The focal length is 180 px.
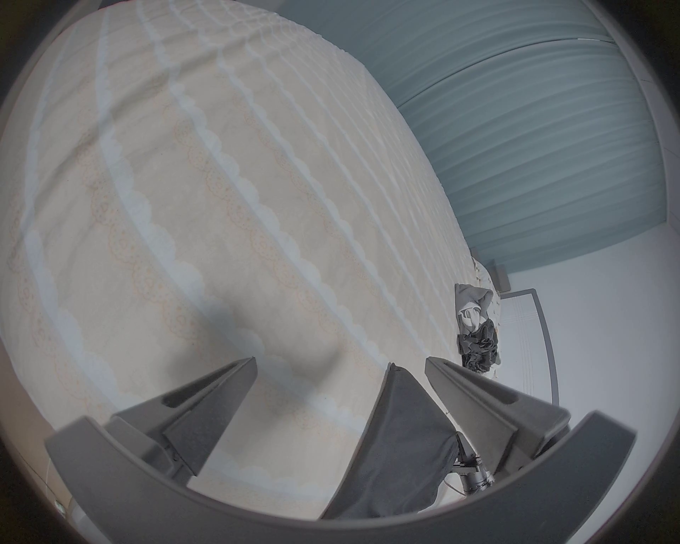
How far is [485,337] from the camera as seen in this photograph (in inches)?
17.40

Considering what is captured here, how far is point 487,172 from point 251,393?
1696 millimetres

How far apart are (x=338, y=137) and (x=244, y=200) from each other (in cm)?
20.9

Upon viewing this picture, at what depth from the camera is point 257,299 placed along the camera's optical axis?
123 mm

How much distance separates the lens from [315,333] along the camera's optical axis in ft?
0.490

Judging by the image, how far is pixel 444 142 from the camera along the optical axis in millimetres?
1061

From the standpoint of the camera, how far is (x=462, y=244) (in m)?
0.932

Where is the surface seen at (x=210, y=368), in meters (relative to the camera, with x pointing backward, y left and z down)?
(-0.089, 0.078, 0.058)

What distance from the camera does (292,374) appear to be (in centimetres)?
12.6

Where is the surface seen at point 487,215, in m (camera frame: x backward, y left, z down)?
(-1.207, -1.212, -0.467)

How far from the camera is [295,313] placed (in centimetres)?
14.2

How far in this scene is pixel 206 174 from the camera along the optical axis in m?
0.110

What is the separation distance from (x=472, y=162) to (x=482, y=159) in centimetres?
8.1

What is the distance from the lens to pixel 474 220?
1.289 meters

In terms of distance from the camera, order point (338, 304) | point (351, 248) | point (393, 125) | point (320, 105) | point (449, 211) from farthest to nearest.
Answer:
point (449, 211), point (393, 125), point (320, 105), point (351, 248), point (338, 304)

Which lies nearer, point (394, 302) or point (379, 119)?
point (394, 302)

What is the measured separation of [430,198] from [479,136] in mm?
1018

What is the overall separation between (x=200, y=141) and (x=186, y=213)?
68mm

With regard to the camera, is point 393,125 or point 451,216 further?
point 451,216

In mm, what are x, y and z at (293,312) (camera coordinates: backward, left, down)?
(-140, 35, 32)

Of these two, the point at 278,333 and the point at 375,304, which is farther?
the point at 375,304

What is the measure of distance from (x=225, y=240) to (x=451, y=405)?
6.42 inches

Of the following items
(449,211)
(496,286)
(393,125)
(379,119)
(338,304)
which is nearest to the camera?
(338,304)
